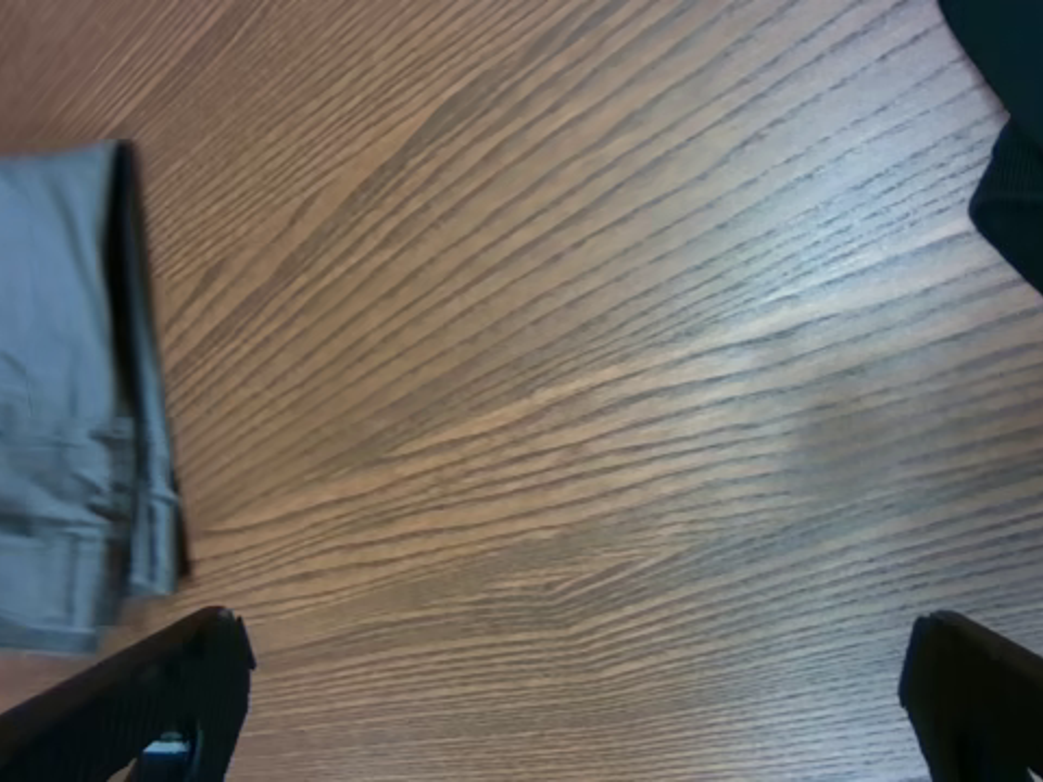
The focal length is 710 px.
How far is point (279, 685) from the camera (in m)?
0.370
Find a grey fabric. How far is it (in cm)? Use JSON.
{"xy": [29, 452], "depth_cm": 42.8}
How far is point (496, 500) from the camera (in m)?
0.291
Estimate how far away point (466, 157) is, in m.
0.274
